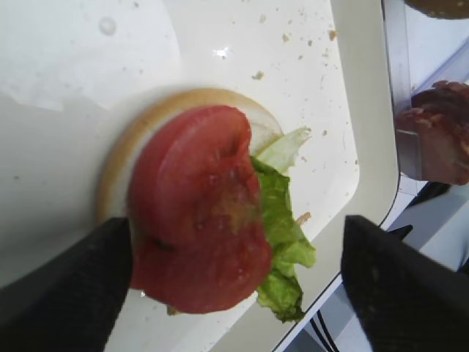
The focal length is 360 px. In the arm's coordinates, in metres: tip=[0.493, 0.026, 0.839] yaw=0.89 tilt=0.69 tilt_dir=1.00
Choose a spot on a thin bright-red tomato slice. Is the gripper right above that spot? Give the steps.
Thin bright-red tomato slice: pixel (199, 209)
Spot straight below the gripper: (204, 221)
Offset right in the image ≈ -0.001 m
Offset up in the image ≈ 0.004 m
Image right, in the arm's axes = (cos(yaw), sin(yaw)) = (cos(0.89), sin(0.89)) = (0.629, 0.777)
Image up, in the arm's axes = (-sin(yaw), cos(yaw)) = (-0.777, 0.629)
Move = offset right × image right + offset up × image up = -0.001 × (0.629, 0.777) + 0.004 × (-0.777, 0.629) = (-0.004, 0.002) m
Goal = tip + move = (0.493, 0.026) + (-0.004, 0.002) = (0.489, 0.028) m
Distance to move = √((-0.004)² + 0.002²) = 0.004 m
Lined up (within 0.02 m)? 0.004 < 0.02, so yes
